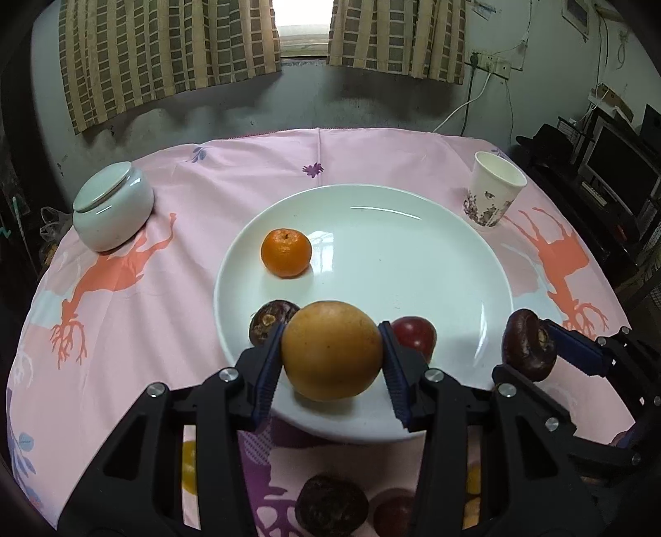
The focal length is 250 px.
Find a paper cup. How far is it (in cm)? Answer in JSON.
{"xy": [493, 190], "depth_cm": 23.2}
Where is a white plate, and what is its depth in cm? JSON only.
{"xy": [413, 256], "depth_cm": 24.7}
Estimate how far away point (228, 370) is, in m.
0.078
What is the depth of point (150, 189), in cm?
29.1
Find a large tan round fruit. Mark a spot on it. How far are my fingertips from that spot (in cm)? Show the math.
Where the fingertips would meet: pixel (329, 328), depth ≈ 13.1 cm
Large tan round fruit: pixel (331, 350), depth ≈ 9.5 cm
Forward = object depth − fingertip depth = 9.5 − 13.1 = -3.6 cm
Right of the fingertips ≈ 0.1 cm
Down from the fingertips ≈ 0.0 cm
Distance = √(forward² + right² + down²) = √((-3.6)² + 0.1² + 0.0²) = 3.6 cm
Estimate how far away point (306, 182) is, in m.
0.325
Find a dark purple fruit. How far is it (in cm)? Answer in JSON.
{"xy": [529, 345], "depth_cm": 9.5}
